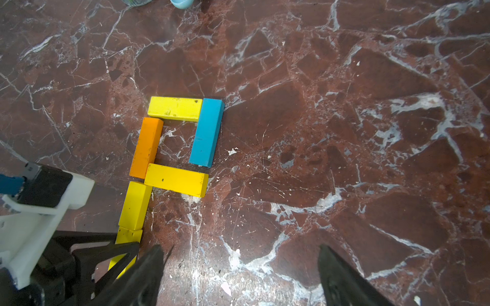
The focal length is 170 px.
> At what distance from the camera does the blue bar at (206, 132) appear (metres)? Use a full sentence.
The blue bar at (206, 132) lies at roughly 0.241 m from the camera.
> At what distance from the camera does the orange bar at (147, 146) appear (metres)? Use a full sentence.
The orange bar at (147, 146) lies at roughly 0.260 m from the camera.
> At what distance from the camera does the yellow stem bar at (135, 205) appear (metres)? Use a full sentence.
The yellow stem bar at (135, 205) lies at roughly 0.246 m from the camera.
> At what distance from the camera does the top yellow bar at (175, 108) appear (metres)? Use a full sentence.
The top yellow bar at (175, 108) lies at roughly 0.260 m from the camera.
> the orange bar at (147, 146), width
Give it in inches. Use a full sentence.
The span of the orange bar at (147, 146) from edge to edge is 1.2 in.
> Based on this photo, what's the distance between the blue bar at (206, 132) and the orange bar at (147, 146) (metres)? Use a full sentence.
The orange bar at (147, 146) lies at a distance from the blue bar at (206, 132) of about 0.097 m.
